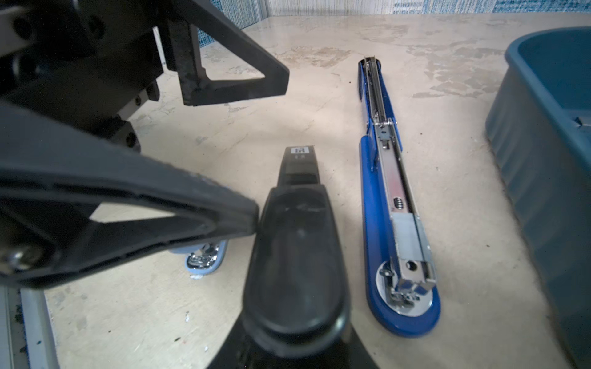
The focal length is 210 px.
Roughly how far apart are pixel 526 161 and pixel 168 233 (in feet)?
0.627

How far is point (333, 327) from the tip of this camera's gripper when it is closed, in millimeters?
56

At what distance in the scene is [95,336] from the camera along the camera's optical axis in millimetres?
132

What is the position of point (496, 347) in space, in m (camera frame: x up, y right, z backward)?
(-0.075, 0.099, -0.101)

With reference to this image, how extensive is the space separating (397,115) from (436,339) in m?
0.197

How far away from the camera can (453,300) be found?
0.116m

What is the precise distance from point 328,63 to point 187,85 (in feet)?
0.937

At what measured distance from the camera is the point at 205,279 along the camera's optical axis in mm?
145

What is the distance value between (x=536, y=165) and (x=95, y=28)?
0.221 m

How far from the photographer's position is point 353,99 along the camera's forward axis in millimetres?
268

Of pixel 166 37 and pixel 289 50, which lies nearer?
pixel 166 37

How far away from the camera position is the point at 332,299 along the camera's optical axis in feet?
0.153

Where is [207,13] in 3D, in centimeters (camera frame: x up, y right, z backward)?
(8.1, -4.4, -10.7)

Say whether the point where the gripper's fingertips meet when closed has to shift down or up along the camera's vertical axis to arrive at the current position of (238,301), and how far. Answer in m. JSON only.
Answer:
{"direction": "down", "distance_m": 0.021}

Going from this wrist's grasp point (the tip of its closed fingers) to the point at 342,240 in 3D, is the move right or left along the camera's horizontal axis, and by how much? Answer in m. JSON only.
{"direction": "right", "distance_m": 0.037}

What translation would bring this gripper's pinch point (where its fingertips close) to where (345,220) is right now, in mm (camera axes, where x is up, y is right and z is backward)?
(22, 41, -64)

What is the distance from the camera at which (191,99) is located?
14.6 cm

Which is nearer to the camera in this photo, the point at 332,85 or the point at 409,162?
the point at 409,162

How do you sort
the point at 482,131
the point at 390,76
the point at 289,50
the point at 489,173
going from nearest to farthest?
the point at 489,173 → the point at 482,131 → the point at 390,76 → the point at 289,50

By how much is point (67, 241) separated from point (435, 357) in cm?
16.0

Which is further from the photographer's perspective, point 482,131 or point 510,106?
point 482,131

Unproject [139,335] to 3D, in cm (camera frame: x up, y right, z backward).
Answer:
(-8.9, -9.5, -12.9)

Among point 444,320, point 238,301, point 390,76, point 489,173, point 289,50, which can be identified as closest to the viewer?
point 444,320

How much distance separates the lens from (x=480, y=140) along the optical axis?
18.9cm

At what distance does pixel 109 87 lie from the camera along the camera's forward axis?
9.9cm

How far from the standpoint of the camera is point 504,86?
0.157 m

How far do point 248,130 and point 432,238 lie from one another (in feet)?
0.700
